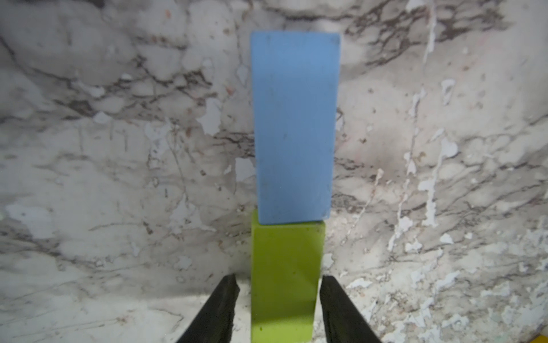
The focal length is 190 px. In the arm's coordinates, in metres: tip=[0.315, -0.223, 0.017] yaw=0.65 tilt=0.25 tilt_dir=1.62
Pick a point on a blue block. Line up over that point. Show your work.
Blue block: pixel (292, 162)
Where the gripper would land: (276, 283)
Offset right in the picture ~ 0.004 m
Offset up in the picture ~ 0.060 m
Picture right, in the arm's axes = (cos(yaw), sin(yaw)) = (cos(0.65), sin(0.65)) = (0.796, 0.605)
Picture up, in the arm's axes = (-sin(yaw), cos(yaw)) = (-0.605, 0.796)
Move = offset right * picture right + offset up * picture up = 0.004 * (0.796, 0.605) + 0.060 * (-0.605, 0.796) = (-0.033, 0.050) m
Goal = tip + move = (0.315, -0.223) + (-0.033, 0.050) = (0.282, -0.173) m
Length of the move = sqrt((-0.033)**2 + 0.050**2) = 0.060 m
Already lined up (within 0.02 m)? 0.060 >= 0.02, so no
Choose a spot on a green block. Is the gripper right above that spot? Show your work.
Green block: pixel (288, 245)
Where the gripper would land: (276, 283)
Offset right in the picture ~ 0.003 m
Offset up in the picture ~ 0.028 m
Picture right, in the arm's axes = (cos(yaw), sin(yaw)) = (cos(0.65), sin(0.65)) = (0.796, 0.605)
Picture up, in the arm's axes = (-sin(yaw), cos(yaw)) = (-0.605, 0.796)
Move = offset right * picture right + offset up * picture up = 0.003 * (0.796, 0.605) + 0.028 * (-0.605, 0.796) = (-0.015, 0.024) m
Goal = tip + move = (0.315, -0.223) + (-0.015, 0.024) = (0.300, -0.199) m
Length of the move = sqrt((-0.015)**2 + 0.024**2) = 0.028 m
Lined up (within 0.02 m)? 0.028 >= 0.02, so no
